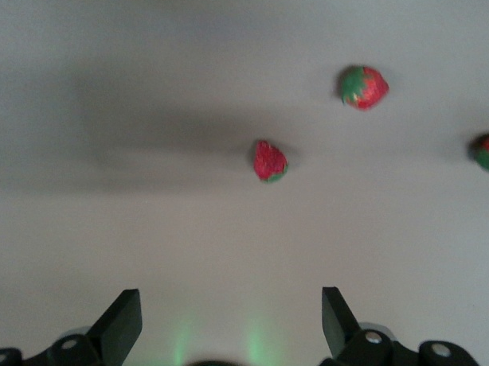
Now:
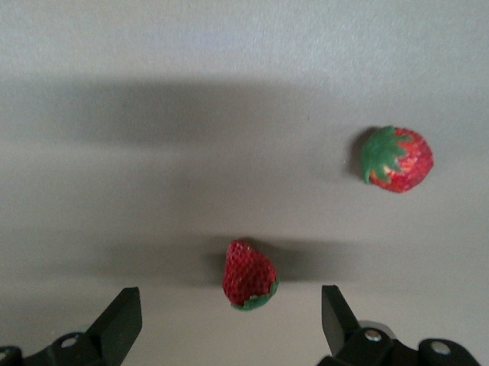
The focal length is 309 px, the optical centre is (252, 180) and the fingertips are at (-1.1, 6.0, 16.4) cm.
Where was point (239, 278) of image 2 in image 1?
[264, 165]
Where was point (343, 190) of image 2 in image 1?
[330, 108]
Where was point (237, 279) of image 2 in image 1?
[263, 165]
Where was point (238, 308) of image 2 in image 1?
[264, 182]
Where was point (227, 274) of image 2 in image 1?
[256, 161]
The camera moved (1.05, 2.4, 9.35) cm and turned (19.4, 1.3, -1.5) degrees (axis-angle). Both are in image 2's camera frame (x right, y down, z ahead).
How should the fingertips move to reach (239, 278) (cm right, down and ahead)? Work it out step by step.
In image 1: (264, 165)
Lens distortion: small
Without the rotation = (264, 165) rotated by (-19.4, -1.3, 1.5) degrees = (256, 272)
Parallax in x = 256 - 239 = 17 px
Pixels from centre = 256 - 252 = 4 px
Depth = (focal length * move right - pixels from centre * move ahead) / parallax = (309 * 1.05 - 4 * 9.35) / 17 = (324.45 - 37.4) / 17 = 287.05 / 17 = 16.9 cm
Right of the camera = (x - centre x) * depth / focal length = (239 - 252) * 16.9 / 309 = -0.7 cm
Down from the camera = (y - centre y) * depth / focal length = (278 - 180) * 16.9 / 309 = 5.4 cm
From the fingertips = (right, down, depth) - fingertips = (-0.7, 5.4, 16.9) - (-1.1, 6.0, 16.4) = (0.4, -0.6, 0.5) cm
Between the fingers? maybe
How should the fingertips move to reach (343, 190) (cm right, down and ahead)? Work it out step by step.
In image 1: (330, 108)
Lens distortion: small
Without the rotation = (330, 108) rotated by (-19.4, -1.3, 1.5) degrees = (322, 216)
Parallax in y = 216 - 190 = 26 px
Pixels from centre = 216 - 180 = 36 px
Depth = (focal length * move down - pixels from centre * move ahead) / parallax = (309 * 2.4 - 36 * 9.35) / 26 = (741.6 - 336.6) / 26 = 405 / 26 = 15.6 cm
Right of the camera = (x - centre x) * depth / focal length = (343 - 252) * 15.6 / 309 = 4.6 cm
Down from the camera = (y - centre y) * depth / focal length = (190 - 180) * 15.6 / 309 = 0.5 cm
From the fingertips = (right, down, depth) - fingertips = (4.6, 0.5, 15.6) - (-1.1, 6.0, 16.4) = (5.7, -5.5, -0.8) cm
Between the fingers? no
